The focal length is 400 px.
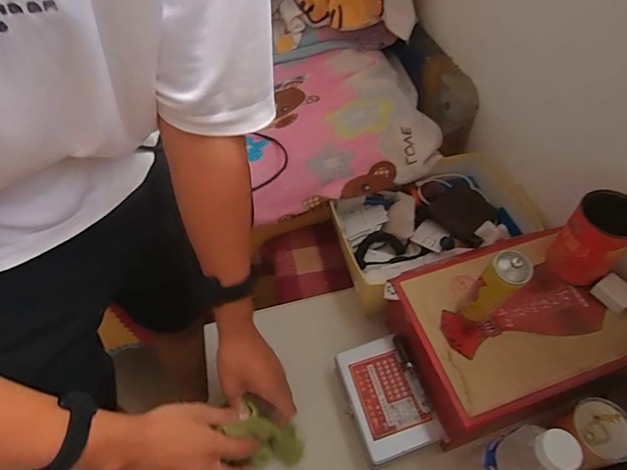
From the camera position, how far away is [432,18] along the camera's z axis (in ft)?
2.736

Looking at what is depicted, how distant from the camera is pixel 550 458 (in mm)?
321

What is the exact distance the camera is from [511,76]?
0.632m

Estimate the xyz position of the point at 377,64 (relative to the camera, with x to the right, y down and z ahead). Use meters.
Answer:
(0.139, -0.365, 0.853)

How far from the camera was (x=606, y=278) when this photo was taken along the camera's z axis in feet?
1.632

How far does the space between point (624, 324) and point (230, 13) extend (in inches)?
21.69

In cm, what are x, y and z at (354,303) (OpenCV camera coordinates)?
(6.9, 11.5, 66.7)

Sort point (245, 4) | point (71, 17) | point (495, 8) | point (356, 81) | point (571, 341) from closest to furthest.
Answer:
1. point (71, 17)
2. point (245, 4)
3. point (571, 341)
4. point (495, 8)
5. point (356, 81)

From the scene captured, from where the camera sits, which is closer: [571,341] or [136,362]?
[571,341]

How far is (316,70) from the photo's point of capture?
828mm

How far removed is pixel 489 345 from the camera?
1.564 feet

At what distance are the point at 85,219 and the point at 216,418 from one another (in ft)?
0.892

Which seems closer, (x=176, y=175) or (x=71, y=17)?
(x=71, y=17)

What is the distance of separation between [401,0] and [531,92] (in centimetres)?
38.2

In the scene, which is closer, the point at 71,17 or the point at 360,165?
the point at 71,17

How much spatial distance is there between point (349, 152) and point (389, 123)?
0.085 m

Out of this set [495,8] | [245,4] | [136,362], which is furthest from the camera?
[136,362]

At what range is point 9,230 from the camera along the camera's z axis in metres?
0.411

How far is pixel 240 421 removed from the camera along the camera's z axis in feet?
1.600

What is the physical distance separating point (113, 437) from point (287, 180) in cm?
44.4

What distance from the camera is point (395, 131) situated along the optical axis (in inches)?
27.29

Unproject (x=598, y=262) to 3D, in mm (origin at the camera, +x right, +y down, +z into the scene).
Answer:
(341, 33, 460)

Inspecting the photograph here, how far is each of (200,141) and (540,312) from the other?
1.495ft
